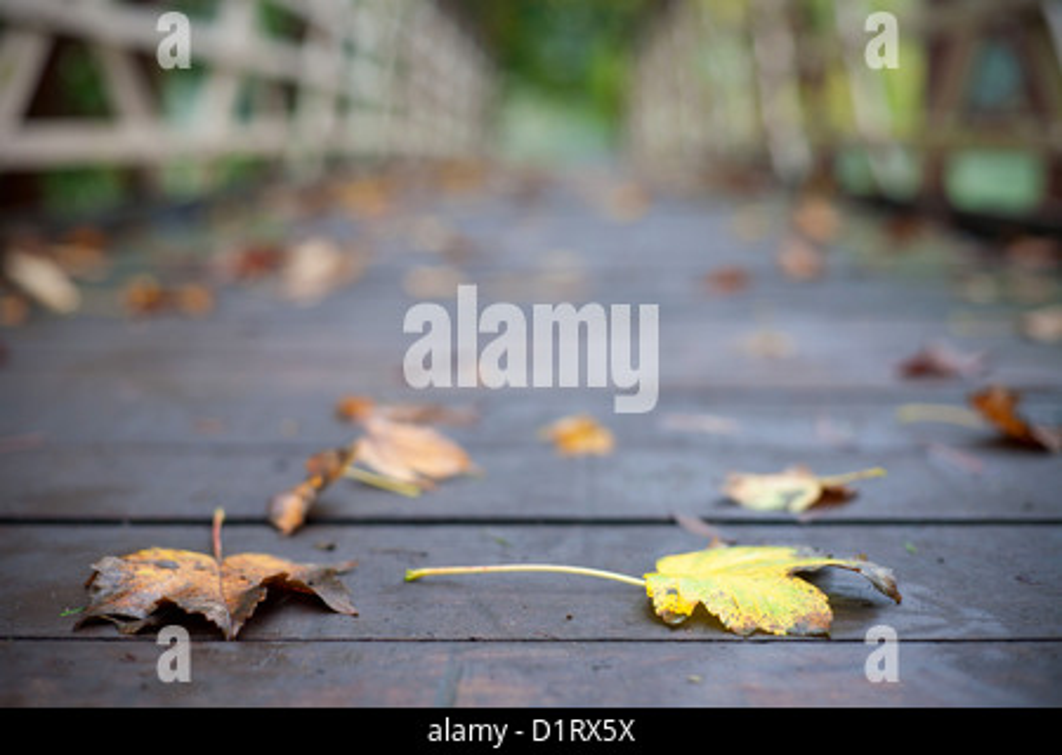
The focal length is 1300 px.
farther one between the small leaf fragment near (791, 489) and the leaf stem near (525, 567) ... The small leaf fragment.
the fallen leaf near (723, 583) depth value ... 46.1 cm.
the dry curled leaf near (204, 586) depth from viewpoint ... 46.9 cm.
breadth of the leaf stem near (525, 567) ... 0.3 cm.
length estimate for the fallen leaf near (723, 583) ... 17.4 cm.
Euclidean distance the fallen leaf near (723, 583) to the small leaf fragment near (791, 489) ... 12.0 cm.
